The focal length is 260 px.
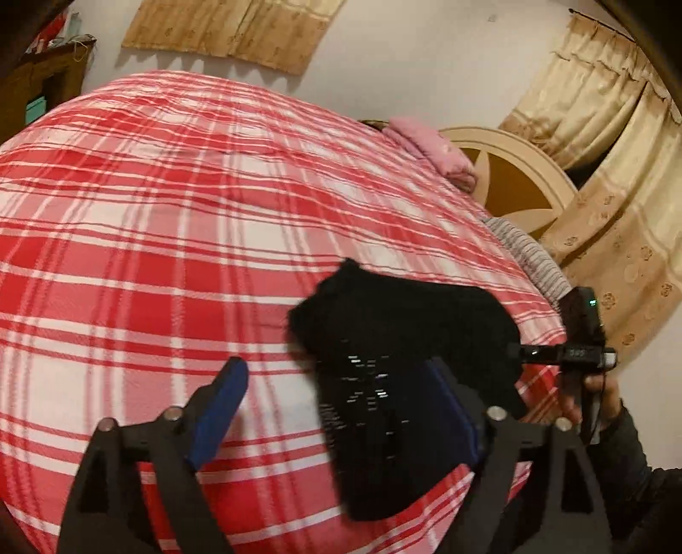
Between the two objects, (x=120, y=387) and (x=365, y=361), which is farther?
(x=365, y=361)

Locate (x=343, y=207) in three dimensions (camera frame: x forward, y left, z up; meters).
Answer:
(0.373, -0.016, 0.123)

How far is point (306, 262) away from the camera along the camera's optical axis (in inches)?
9.92

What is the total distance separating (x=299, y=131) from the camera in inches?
22.53

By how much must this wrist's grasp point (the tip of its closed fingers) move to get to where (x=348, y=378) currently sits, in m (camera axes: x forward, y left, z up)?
(0.032, -0.010, -0.022)

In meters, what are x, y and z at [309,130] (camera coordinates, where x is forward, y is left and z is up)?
(0.639, 0.066, 0.457)

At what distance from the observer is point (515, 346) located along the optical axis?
0.251 metres

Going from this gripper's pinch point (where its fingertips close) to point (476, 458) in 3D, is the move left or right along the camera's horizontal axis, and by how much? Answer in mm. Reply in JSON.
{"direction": "right", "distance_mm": 43}

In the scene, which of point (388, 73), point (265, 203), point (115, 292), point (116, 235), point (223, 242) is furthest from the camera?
point (388, 73)

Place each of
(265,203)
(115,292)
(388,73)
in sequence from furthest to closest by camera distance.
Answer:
(388,73) > (265,203) > (115,292)

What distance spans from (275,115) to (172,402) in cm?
73.7

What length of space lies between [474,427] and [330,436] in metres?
0.111

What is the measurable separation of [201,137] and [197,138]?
11 mm

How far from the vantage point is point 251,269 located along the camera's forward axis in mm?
216

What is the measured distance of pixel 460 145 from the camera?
142.9 cm

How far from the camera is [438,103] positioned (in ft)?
5.208

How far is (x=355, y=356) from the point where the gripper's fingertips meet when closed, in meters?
0.040

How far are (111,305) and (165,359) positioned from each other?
0.181 ft

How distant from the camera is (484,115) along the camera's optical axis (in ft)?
4.151

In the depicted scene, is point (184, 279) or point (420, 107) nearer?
point (184, 279)

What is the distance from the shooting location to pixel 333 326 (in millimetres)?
176

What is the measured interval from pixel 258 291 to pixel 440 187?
3.236ft

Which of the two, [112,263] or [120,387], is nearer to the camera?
[120,387]

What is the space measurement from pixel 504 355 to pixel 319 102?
2.294 metres

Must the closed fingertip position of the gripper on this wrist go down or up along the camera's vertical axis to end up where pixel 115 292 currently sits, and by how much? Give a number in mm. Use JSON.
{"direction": "up", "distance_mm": 33}

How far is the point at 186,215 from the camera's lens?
215 millimetres

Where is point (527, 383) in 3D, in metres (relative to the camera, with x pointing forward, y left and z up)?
(0.298, -0.296, -0.142)
